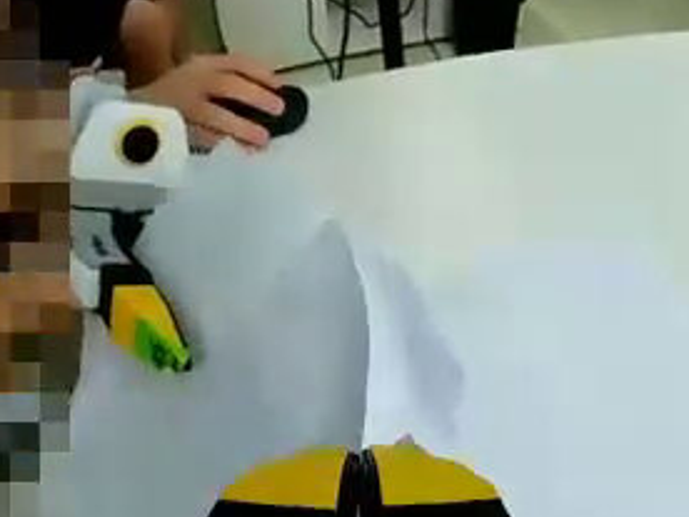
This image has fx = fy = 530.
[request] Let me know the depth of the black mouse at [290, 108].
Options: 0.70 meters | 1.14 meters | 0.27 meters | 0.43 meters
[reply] 0.43 meters
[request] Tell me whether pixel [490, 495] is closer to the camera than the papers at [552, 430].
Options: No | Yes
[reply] Yes
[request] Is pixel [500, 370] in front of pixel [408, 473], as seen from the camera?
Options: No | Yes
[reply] No
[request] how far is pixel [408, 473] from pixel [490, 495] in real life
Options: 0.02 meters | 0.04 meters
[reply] 0.02 meters
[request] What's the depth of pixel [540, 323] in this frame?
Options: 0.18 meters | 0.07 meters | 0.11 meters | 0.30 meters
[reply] 0.30 meters
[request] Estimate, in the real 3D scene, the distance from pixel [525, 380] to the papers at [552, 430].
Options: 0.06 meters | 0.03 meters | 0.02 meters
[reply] 0.03 meters
